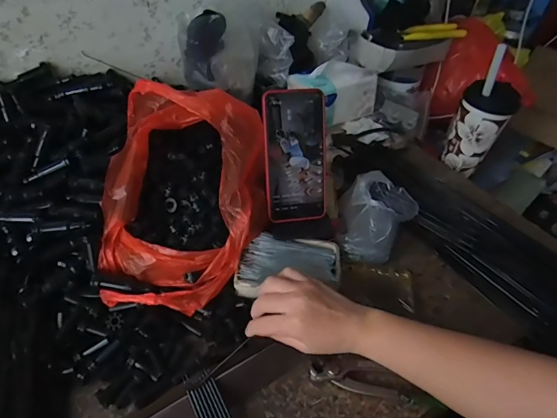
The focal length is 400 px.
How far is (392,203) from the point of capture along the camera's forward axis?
1.926 feet

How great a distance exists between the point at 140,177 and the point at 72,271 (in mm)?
139

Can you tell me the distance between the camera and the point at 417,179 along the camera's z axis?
0.651 metres

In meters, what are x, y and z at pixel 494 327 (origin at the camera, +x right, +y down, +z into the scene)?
(0.261, 0.143, 0.497)

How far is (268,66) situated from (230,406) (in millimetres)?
550

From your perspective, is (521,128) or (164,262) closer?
(164,262)

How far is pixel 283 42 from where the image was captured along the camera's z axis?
0.679 metres

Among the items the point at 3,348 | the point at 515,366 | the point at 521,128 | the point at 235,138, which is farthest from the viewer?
the point at 521,128

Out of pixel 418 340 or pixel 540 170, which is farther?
pixel 540 170

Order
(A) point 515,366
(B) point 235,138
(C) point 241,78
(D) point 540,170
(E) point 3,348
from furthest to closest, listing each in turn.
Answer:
(D) point 540,170
(C) point 241,78
(B) point 235,138
(E) point 3,348
(A) point 515,366

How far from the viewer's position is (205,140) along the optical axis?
57.0 centimetres

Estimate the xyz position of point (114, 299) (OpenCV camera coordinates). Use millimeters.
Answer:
(-183, 100, 440)

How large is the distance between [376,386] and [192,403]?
0.628 feet

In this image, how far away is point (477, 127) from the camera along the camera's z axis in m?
0.683

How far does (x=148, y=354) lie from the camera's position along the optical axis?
42.5 centimetres

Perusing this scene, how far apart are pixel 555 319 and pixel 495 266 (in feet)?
0.281

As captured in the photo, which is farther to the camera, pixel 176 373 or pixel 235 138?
pixel 235 138

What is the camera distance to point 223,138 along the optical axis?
1.642 ft

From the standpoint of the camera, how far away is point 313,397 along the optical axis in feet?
1.392

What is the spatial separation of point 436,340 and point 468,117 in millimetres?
456

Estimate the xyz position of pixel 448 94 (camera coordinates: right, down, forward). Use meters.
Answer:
(0.347, -0.234, 0.823)

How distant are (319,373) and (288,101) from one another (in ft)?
1.015

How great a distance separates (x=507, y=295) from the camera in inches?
20.86
